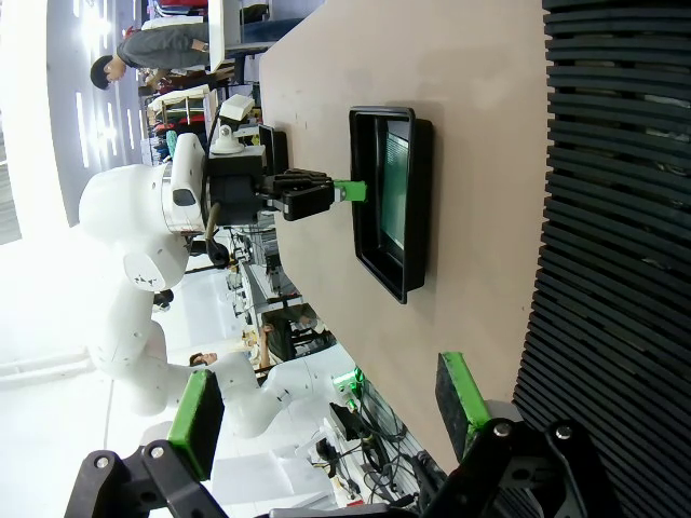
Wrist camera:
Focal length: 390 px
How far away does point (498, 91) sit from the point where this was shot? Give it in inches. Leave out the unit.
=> 9.9
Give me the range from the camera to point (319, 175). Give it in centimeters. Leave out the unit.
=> 44.9
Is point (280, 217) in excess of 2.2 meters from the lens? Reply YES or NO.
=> NO
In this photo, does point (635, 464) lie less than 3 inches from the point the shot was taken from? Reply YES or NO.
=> NO
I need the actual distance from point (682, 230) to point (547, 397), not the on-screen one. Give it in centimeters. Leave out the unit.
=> 15.3
